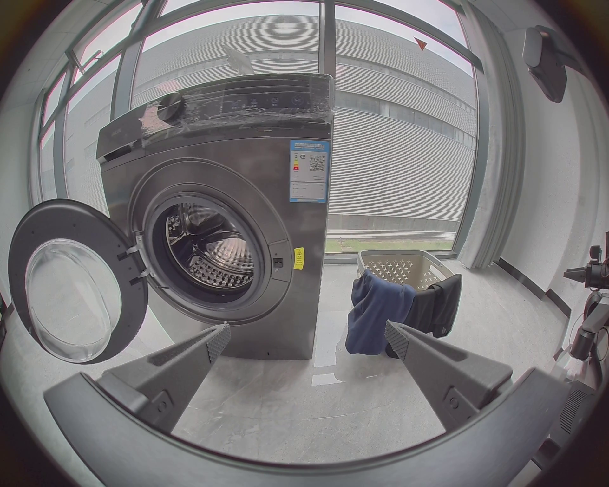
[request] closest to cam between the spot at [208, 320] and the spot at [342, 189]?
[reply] The spot at [208, 320]
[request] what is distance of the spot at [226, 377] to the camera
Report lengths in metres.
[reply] 0.471 m
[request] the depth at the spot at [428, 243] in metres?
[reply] 1.331 m
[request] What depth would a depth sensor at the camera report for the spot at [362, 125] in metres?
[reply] 0.886 m
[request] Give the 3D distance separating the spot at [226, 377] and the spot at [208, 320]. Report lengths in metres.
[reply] 0.264 m
